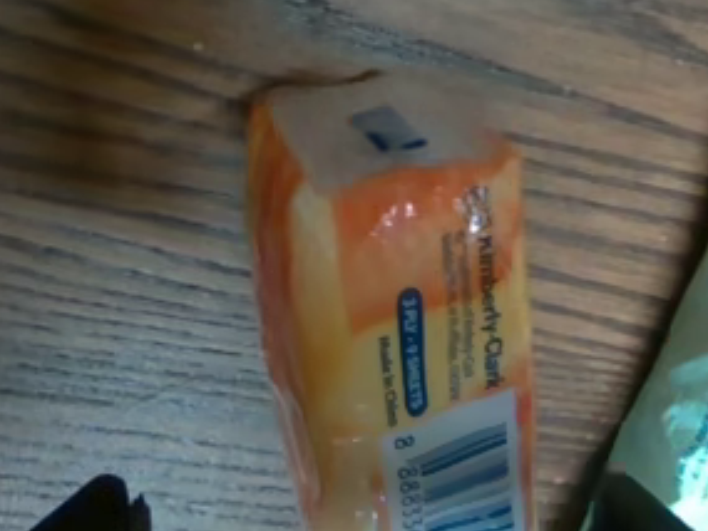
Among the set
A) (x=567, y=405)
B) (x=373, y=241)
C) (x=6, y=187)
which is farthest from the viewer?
(x=567, y=405)

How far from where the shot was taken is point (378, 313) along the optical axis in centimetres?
7.7

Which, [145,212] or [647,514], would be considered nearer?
[647,514]

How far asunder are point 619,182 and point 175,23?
0.077 meters

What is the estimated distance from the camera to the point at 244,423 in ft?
0.463

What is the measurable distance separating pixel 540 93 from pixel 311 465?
73 millimetres

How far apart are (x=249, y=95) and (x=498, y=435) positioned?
6.4 cm

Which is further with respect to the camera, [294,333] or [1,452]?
[1,452]

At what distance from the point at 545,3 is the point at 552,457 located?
8.4 centimetres

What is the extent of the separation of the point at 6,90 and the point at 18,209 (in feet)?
0.059

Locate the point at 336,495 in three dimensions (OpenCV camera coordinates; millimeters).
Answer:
(-2, 24, 85)

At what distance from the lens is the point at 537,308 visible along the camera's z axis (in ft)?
0.468

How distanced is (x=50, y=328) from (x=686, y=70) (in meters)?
0.111

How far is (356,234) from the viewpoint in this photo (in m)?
0.073

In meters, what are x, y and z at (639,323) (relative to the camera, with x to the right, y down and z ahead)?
(0.052, 0.011, 0.147)

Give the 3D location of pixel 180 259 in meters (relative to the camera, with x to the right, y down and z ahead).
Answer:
(-0.028, -0.001, 0.129)

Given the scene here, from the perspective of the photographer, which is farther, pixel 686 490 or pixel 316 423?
pixel 686 490

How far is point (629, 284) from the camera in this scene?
144 millimetres

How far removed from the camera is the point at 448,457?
85mm

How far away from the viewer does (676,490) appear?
13.7 cm

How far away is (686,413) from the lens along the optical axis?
0.136m

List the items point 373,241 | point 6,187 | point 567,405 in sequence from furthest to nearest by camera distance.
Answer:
point 567,405, point 6,187, point 373,241

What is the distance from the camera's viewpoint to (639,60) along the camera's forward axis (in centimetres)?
12.9
